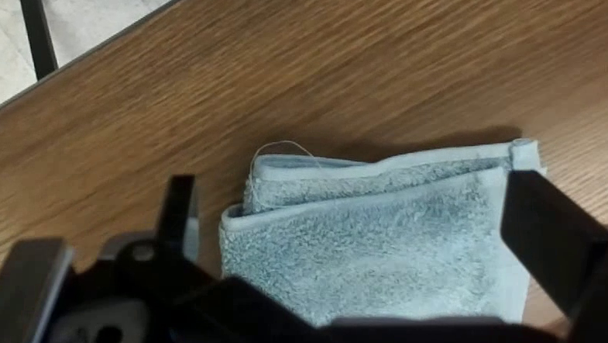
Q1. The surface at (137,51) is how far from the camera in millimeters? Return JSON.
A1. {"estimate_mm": 263}

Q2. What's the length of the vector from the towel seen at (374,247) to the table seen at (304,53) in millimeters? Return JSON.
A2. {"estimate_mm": 110}

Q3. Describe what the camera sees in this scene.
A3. A light blue towel lies folded on a brown wood-grain surface, with a thin loose thread at its edge. Dark gripper parts reach in from the bottom and right of the view. A pale floor shows in the top left corner.

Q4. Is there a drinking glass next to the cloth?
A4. No, there is no drinking glass in view.

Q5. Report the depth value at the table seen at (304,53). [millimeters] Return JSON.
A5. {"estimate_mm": 279}

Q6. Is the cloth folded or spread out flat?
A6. Folded.

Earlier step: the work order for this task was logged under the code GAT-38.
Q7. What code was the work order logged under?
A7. The work order was logged under GAT-38.

